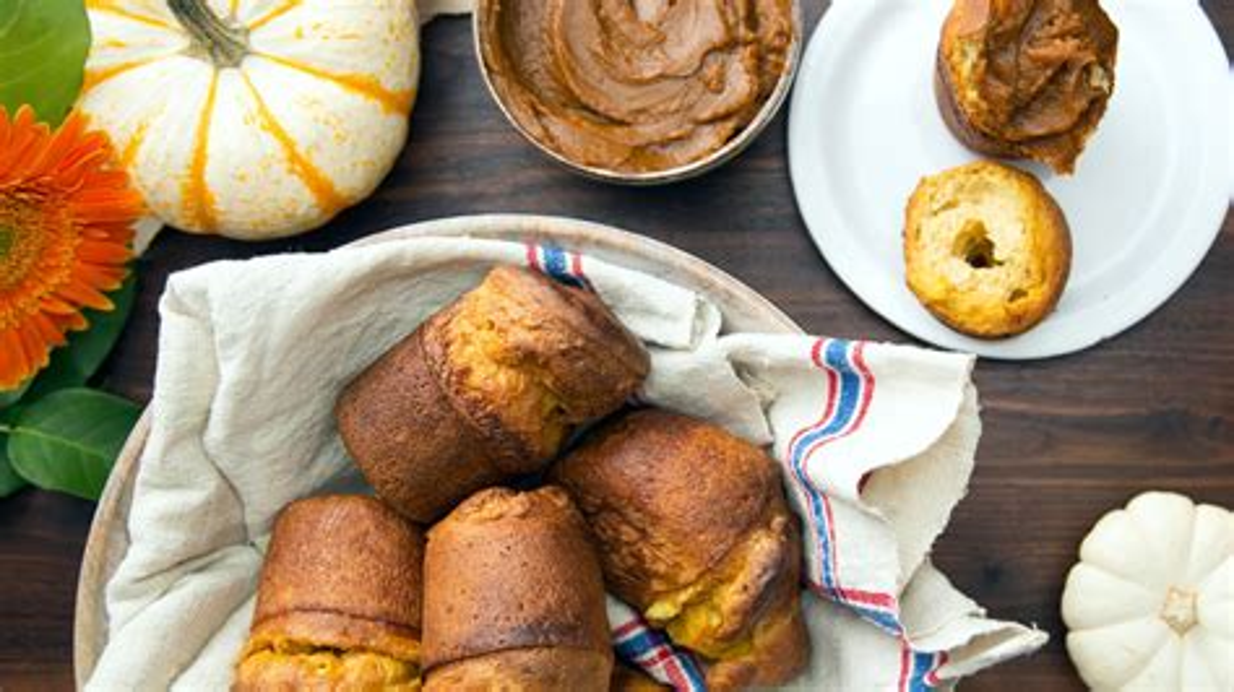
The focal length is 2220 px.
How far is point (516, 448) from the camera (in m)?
0.681
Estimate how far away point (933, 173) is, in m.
0.777
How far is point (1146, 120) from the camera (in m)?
0.777
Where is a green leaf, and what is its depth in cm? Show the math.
Position in the image: (84, 344)
Opposite edges: (53, 391), (131, 271)
Span in the image = sqrt((131 - 53)^2 + (391 - 271)^2) = 143 px
Real span: about 5.0 cm
Distance from the camera = focal length * real span / span in the image = 2220 * 5.0 / 143 = 77.6 cm
